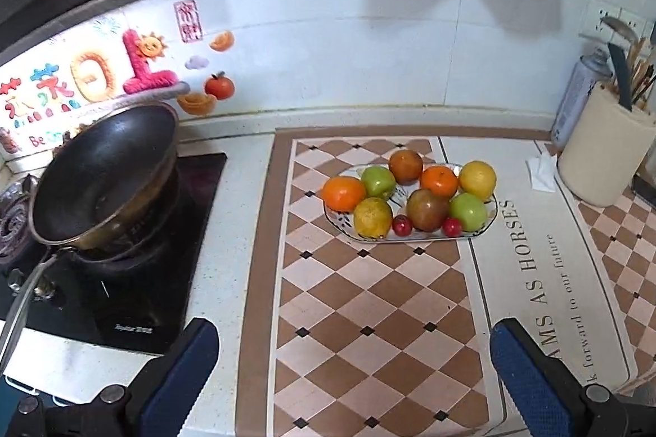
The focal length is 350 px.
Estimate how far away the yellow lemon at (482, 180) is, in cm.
54.7
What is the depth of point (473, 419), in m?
0.350
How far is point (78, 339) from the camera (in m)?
0.392
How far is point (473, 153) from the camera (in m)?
0.637
